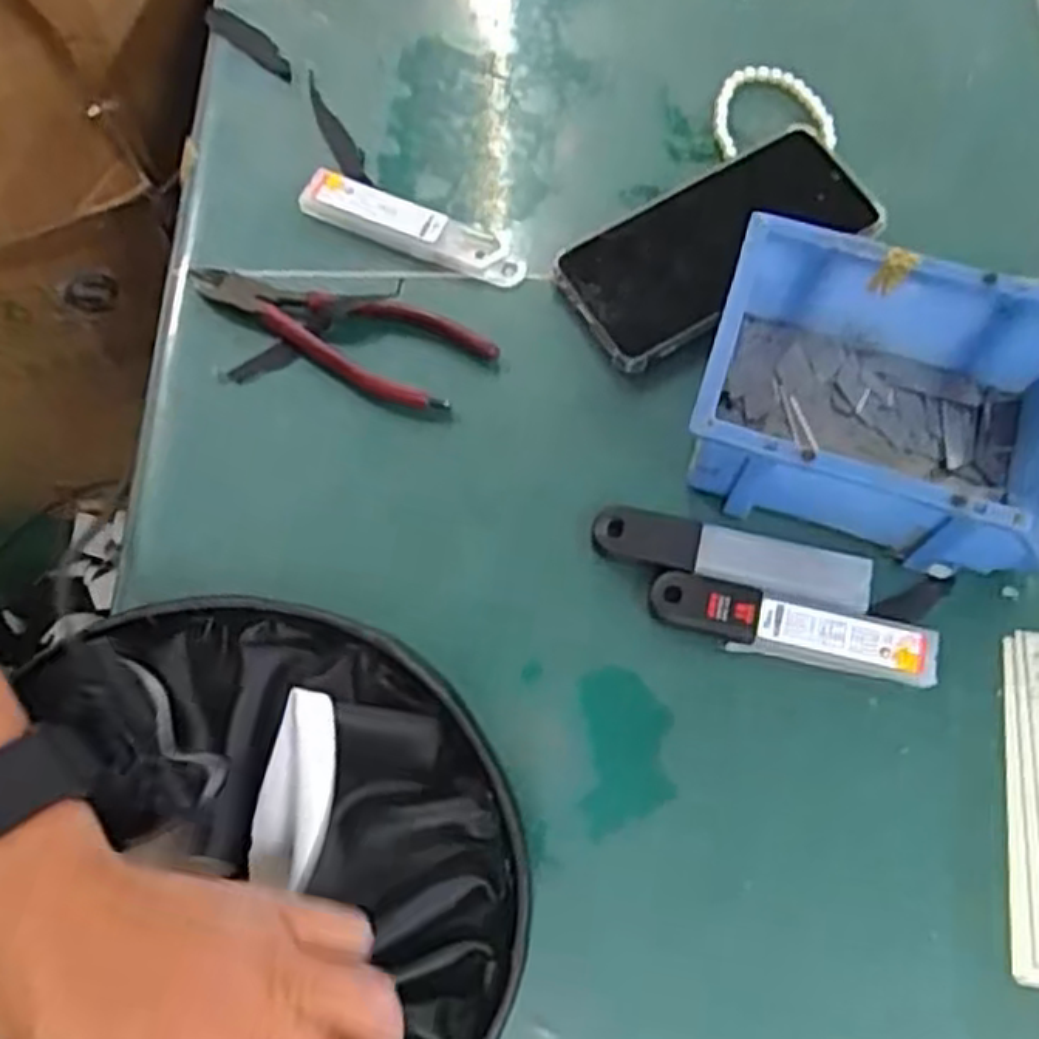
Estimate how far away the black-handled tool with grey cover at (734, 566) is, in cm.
46.8
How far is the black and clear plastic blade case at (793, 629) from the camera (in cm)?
45.6
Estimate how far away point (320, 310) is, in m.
0.508
